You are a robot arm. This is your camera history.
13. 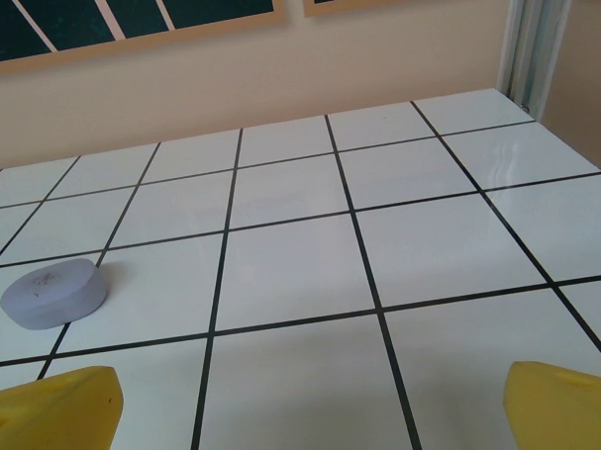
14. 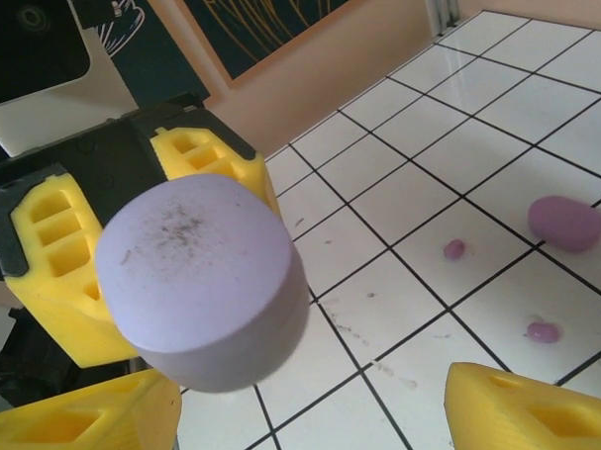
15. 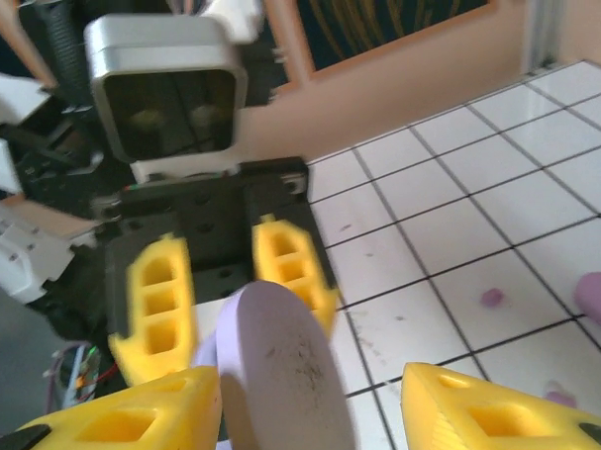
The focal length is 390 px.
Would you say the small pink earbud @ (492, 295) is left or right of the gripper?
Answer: To bring the tool in line with the small pink earbud @ (492, 295), nudge it right.
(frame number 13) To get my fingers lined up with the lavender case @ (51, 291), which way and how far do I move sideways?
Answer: The left-right offset of the lavender case @ (51, 291) with respect to the end effector is 16.1 centimeters to the left.
